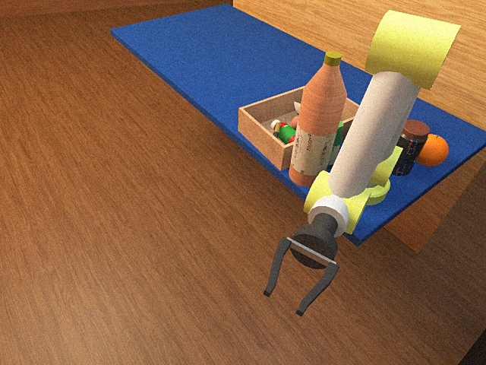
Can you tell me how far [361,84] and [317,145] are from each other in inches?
23.00

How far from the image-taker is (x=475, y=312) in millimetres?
1289

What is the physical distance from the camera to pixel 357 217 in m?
0.606

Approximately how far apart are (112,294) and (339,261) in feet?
3.061

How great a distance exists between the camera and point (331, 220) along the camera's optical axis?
1.927 ft

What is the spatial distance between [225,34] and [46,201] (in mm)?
1149

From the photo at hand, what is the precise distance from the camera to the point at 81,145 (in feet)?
6.278

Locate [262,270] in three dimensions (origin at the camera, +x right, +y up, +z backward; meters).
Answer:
(0.080, -0.363, -1.388)

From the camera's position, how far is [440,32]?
0.460 metres

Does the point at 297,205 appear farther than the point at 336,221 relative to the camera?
Yes

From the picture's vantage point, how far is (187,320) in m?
1.233

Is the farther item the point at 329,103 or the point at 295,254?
the point at 329,103

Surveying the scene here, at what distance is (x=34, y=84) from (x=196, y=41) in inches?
63.73

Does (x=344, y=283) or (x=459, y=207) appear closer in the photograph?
(x=344, y=283)

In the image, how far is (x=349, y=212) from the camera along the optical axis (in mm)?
611

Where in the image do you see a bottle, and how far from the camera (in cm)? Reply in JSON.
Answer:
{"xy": [318, 122], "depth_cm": 68.0}

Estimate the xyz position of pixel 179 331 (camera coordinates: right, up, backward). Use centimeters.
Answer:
(-22.8, -53.4, -120.5)

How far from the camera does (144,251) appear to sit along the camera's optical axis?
1435 millimetres
